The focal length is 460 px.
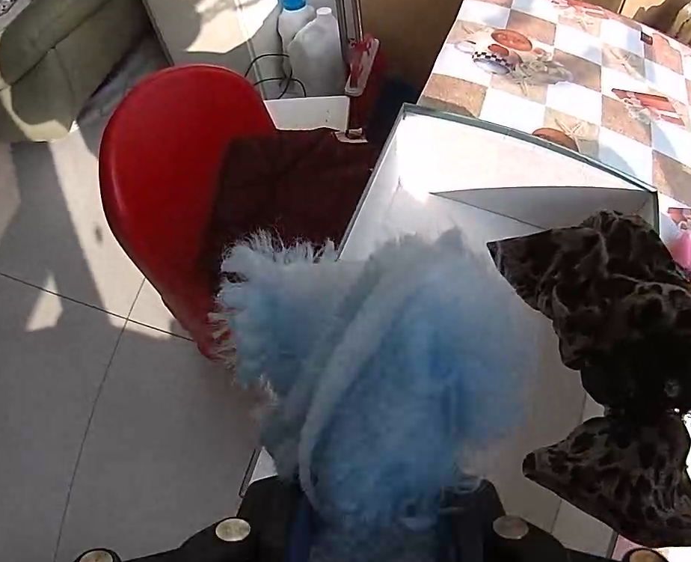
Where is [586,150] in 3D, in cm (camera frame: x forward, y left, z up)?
(42.2, -24.9, 14.3)

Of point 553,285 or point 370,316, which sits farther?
point 553,285

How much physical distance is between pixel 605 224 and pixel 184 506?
3.081ft

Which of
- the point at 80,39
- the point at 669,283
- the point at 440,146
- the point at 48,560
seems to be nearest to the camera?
the point at 669,283

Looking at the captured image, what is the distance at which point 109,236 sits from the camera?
109.8 cm

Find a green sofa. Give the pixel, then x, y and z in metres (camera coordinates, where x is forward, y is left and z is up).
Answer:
(29, 41), at (0.784, 0.743, 0.583)

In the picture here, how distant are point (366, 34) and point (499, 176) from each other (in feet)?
3.23

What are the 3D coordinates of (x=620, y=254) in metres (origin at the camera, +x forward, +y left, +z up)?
(0.114, -0.078, 0.009)

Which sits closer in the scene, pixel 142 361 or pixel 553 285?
pixel 553 285

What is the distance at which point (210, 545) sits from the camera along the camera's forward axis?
6.9 centimetres

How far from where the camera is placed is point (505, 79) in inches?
18.40

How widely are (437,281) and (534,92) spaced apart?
47.8cm

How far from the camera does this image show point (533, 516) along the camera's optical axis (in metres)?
0.28

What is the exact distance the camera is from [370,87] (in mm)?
1010

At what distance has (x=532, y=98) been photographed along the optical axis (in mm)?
455

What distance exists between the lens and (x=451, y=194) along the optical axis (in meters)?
0.39

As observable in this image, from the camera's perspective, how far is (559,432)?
1.004ft

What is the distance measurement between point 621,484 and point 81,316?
1.17m
